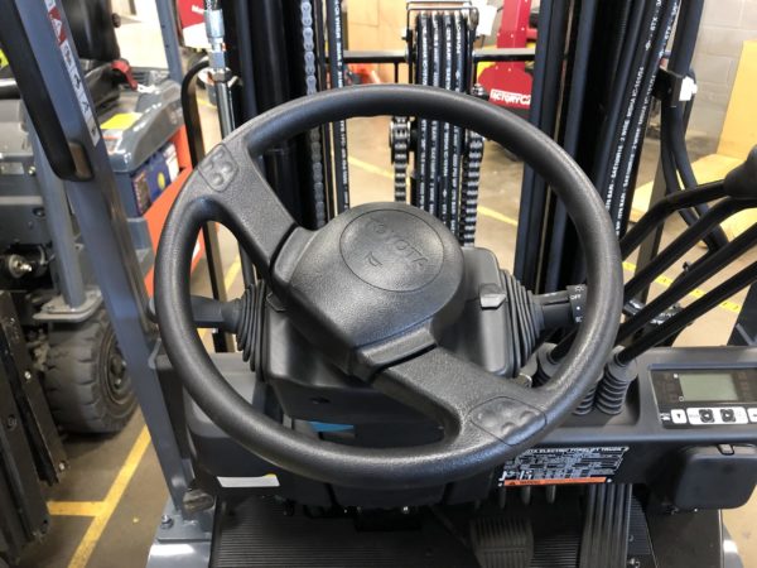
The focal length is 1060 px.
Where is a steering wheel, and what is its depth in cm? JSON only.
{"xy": [382, 297], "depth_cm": 72.0}
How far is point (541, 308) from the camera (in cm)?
81.3
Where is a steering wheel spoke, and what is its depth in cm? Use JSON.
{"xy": [464, 398], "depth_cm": 68.2}
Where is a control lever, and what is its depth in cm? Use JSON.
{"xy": [210, 313], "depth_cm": 79.1}
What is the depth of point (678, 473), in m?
0.91
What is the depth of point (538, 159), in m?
0.77
